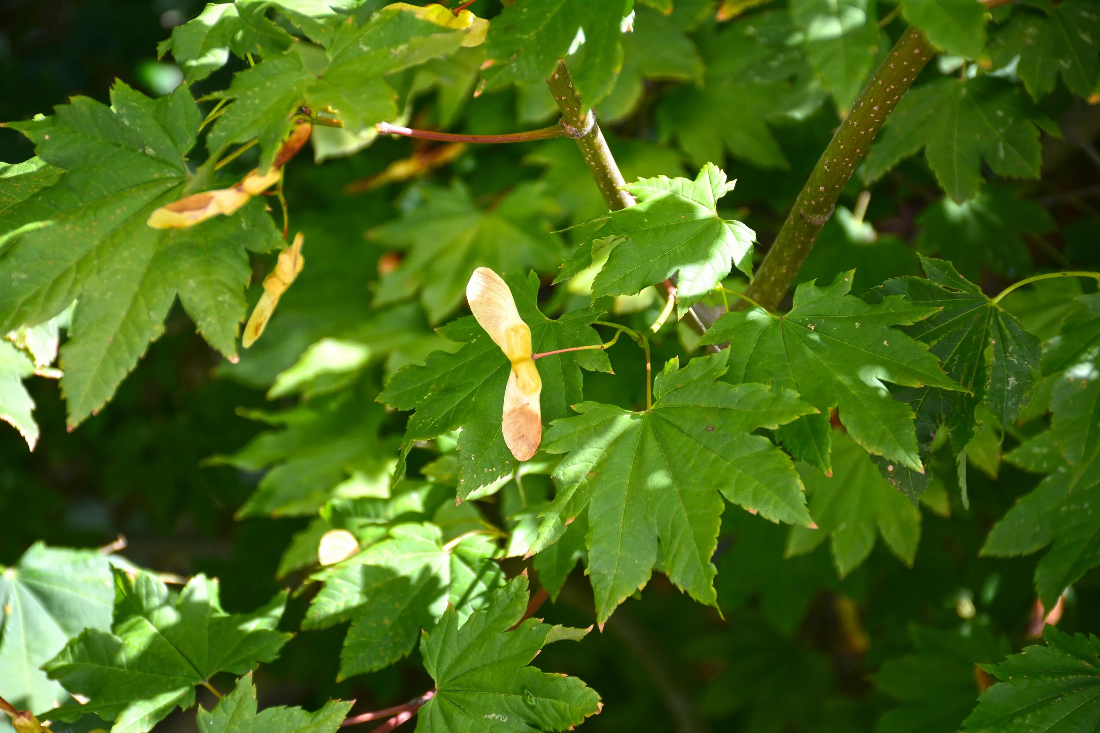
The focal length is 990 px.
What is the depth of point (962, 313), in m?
0.340
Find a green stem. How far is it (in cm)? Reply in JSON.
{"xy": [837, 168], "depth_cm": 33.1}
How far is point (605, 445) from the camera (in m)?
0.320
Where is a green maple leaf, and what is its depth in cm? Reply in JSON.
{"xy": [670, 478], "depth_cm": 31.4}
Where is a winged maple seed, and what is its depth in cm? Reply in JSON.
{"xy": [517, 353], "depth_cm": 31.6}
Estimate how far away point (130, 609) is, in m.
0.388
